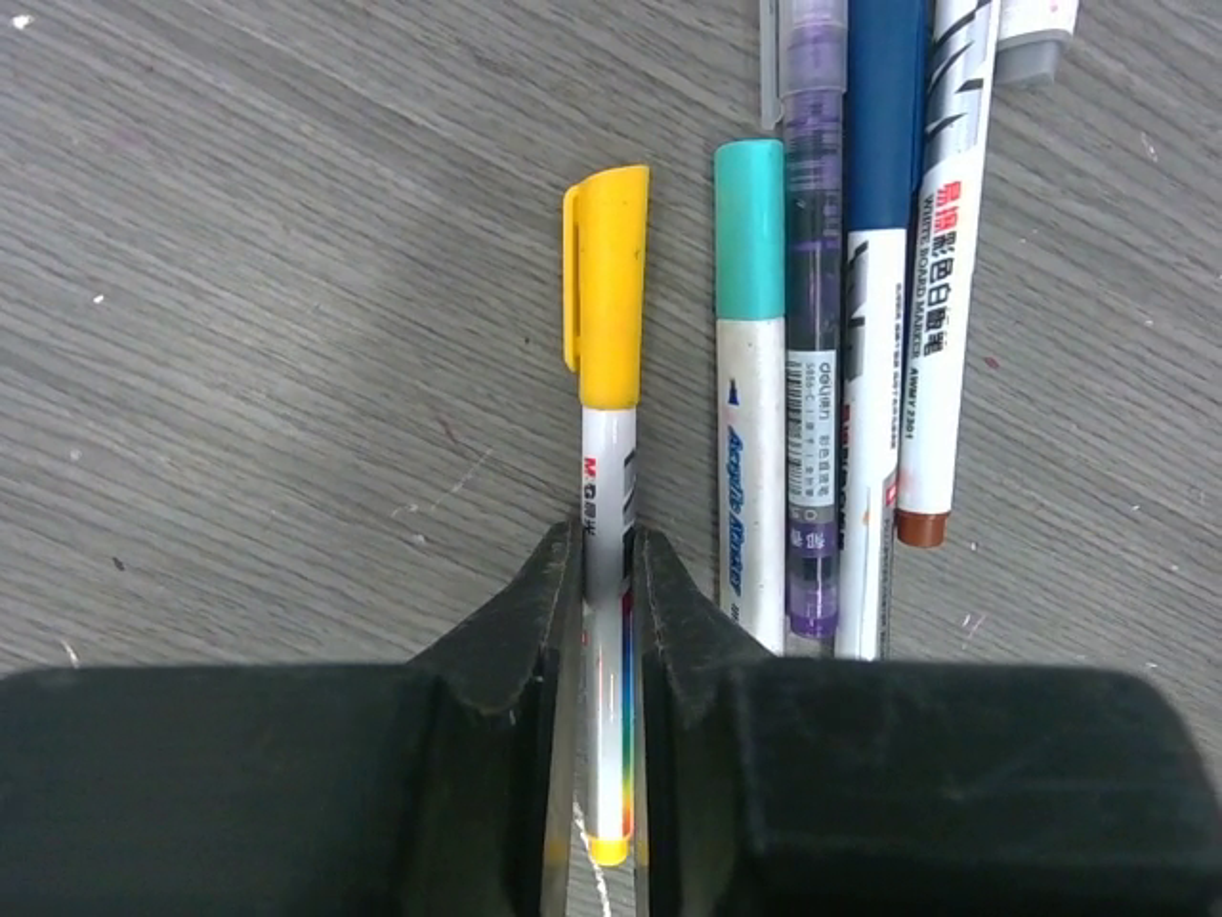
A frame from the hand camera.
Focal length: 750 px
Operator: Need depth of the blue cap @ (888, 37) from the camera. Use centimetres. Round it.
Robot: Approximately 12cm.
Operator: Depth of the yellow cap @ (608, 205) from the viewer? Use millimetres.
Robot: 125mm.
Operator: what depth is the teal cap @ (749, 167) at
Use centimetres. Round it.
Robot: 13cm, roughly.
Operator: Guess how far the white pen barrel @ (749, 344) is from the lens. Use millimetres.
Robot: Somewhere near 134mm.
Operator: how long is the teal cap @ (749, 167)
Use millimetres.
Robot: 30mm.
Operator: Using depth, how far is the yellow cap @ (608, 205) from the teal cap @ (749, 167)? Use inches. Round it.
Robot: roughly 1in
